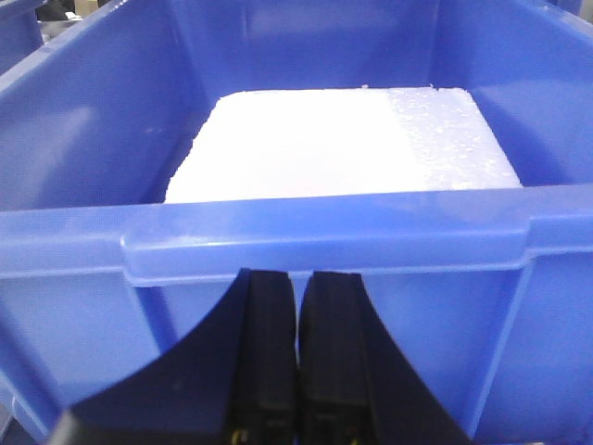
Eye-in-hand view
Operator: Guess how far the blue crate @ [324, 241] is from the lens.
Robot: About 14.7cm.
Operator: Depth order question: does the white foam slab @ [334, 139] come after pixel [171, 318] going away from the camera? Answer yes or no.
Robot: Yes.
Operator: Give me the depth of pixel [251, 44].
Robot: About 55.0cm.
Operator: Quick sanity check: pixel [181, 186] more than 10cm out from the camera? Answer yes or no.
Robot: Yes.
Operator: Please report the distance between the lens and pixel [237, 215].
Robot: About 15.8cm.
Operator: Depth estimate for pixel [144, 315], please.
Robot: About 17.3cm.
